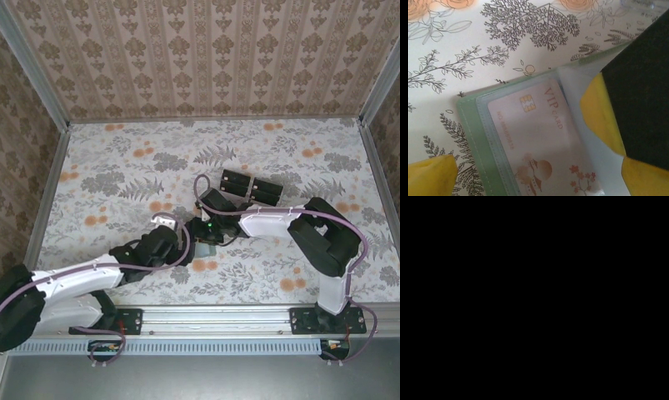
Input: Tell me how far into the scene the pale pink credit card at (532, 142) sits, measured from the camera.
Output: 4.9 in
Input: Could you tell me how far to the left or right the pale pink credit card at (532, 142) is from the fingers?
Output: Left: 0.3 in
